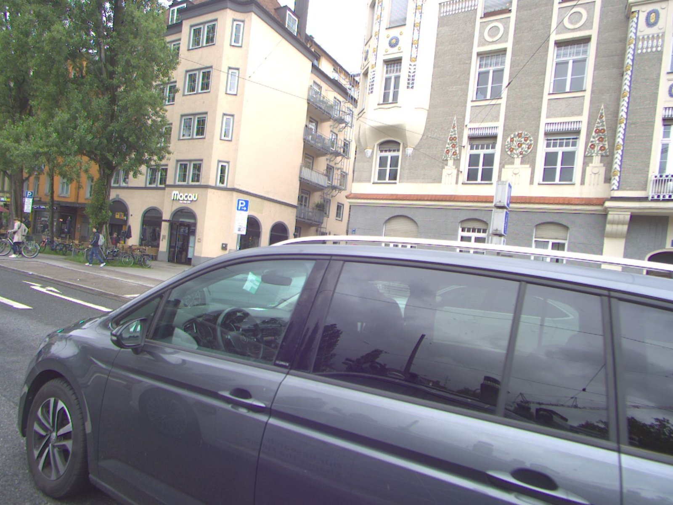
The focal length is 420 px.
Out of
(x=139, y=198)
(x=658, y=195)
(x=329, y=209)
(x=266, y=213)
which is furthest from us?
(x=329, y=209)

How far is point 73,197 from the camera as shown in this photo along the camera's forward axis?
36255 mm

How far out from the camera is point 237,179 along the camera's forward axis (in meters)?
27.2

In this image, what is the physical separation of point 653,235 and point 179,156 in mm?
26517

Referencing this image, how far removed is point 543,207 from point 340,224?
25.1 meters

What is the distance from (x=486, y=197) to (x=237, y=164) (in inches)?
622

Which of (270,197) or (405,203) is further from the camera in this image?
(270,197)

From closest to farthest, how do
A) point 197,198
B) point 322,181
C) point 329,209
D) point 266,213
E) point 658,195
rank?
point 658,195
point 197,198
point 266,213
point 322,181
point 329,209

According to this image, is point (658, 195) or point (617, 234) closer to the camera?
point (658, 195)

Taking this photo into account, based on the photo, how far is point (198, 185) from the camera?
89.3ft

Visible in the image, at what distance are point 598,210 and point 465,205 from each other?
5193 mm

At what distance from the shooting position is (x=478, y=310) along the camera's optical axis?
153 centimetres

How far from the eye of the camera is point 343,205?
41.8 m

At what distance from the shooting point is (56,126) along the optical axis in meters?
17.6

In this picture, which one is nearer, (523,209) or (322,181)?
(523,209)

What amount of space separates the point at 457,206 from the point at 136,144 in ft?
51.3

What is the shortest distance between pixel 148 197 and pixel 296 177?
11.5 metres

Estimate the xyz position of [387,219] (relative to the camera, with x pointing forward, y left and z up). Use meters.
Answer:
(21.62, -2.63, 1.61)

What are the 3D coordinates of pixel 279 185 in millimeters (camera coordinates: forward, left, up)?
(31026, 4247, 4783)

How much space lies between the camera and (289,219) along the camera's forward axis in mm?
32312

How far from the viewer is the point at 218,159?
89.1 ft

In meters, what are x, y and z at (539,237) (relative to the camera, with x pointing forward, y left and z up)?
(18.19, -8.76, 0.62)

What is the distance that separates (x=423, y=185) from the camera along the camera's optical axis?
67.7 feet
